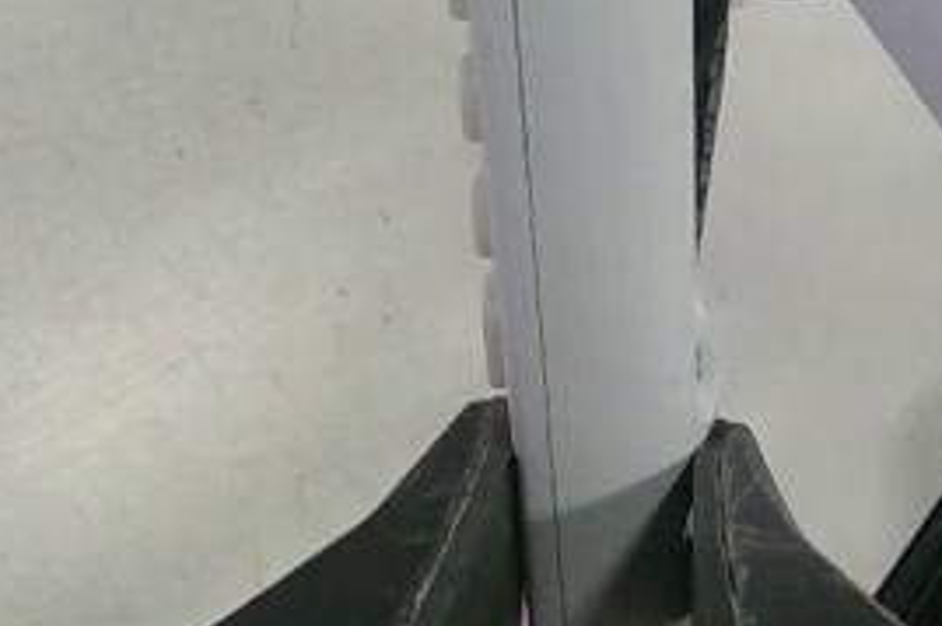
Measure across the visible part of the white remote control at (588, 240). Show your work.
Physical span: about 1.9 cm
Endpoints: (482, 241), (696, 240)
Apparent span = sqrt((696 - 482)^2 + (241 - 240)^2) = 214 px
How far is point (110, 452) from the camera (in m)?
0.357
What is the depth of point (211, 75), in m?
0.440
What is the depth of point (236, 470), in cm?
38.0
